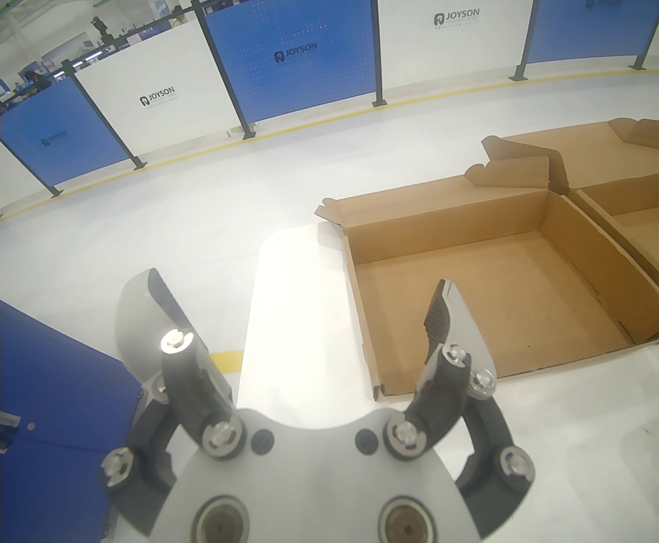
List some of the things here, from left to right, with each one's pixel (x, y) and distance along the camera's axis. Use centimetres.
white barrier panel: [167, 88]; 236.0 cm
black barrier post: [200, 14]; 190.2 cm
blue barrier panel: [278, 57]; 220.7 cm
black barrier post: [379, 101]; 256.2 cm
white barrier panel: [421, 40]; 213.5 cm
black barrier post: [518, 76]; 242.2 cm
open cardboard box: [543, 285]; 31.8 cm

